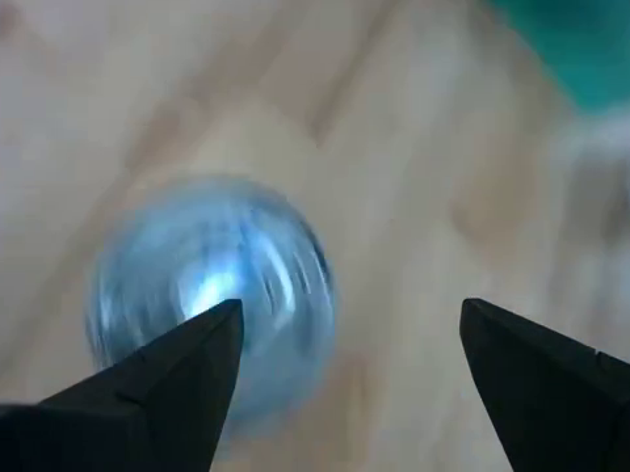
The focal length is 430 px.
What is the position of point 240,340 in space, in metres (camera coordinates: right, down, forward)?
(-0.018, 0.025, 0.102)

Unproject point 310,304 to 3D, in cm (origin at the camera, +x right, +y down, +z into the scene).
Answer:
(-0.2, 3.0, 18.6)

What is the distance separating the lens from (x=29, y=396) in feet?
0.455

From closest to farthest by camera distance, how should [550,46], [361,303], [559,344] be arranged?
[559,344], [361,303], [550,46]

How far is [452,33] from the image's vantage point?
0.890 feet

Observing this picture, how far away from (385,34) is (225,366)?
0.714 feet

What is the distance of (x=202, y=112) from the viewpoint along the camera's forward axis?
7.23 inches

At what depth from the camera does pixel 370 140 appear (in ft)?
0.736

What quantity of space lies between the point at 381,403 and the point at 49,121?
0.598 ft

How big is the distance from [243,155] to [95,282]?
0.080 meters

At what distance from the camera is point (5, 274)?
14.1 cm

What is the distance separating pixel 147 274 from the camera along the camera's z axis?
0.508 feet

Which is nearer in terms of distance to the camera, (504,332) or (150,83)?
(504,332)

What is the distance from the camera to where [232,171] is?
0.609ft

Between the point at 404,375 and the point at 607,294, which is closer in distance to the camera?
the point at 404,375

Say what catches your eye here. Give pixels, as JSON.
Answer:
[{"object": "tin", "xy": [209, 299]}]

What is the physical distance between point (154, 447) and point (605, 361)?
7.3cm

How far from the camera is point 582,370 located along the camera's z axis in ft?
0.221
